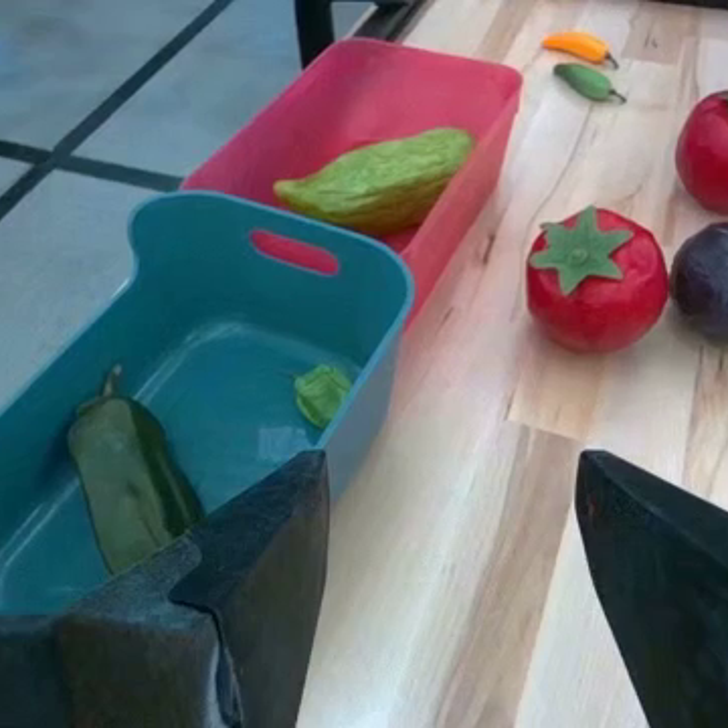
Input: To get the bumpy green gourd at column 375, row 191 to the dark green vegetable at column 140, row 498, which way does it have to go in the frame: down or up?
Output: down
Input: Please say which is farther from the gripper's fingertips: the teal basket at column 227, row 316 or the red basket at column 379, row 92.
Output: the red basket
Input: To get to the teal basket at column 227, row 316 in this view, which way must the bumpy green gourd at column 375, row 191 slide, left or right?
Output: left
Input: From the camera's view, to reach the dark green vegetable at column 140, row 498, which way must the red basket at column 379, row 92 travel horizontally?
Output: left
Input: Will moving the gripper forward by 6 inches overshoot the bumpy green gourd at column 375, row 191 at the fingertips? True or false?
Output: false
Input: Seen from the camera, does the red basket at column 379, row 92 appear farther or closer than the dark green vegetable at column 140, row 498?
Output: farther
